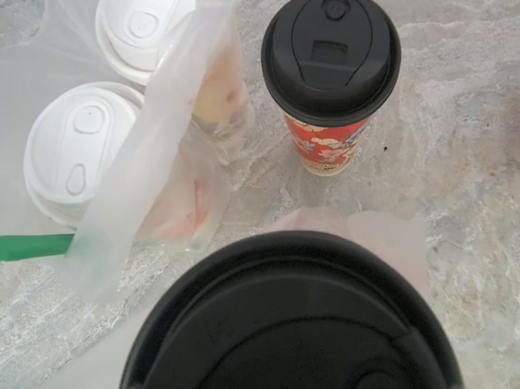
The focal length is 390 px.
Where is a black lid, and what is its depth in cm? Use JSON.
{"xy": [330, 43], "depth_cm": 24.3}
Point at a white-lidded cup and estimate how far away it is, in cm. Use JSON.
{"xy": [147, 2], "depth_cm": 25.7}
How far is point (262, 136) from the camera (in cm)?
42.6
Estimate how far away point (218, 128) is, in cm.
36.6
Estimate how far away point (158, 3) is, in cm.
25.6
